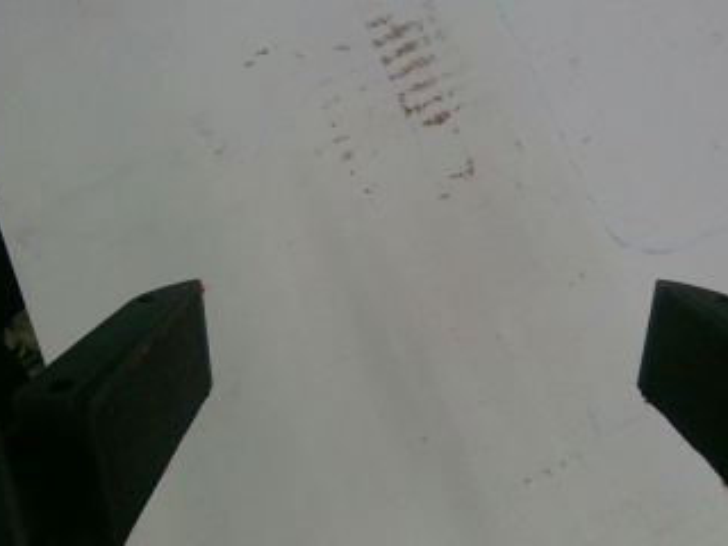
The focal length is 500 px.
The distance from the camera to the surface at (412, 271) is 265 millimeters.
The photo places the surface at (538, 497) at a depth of 252 millimeters.
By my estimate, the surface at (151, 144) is 271 millimeters from the camera.
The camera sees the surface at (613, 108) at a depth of 279 millimeters.
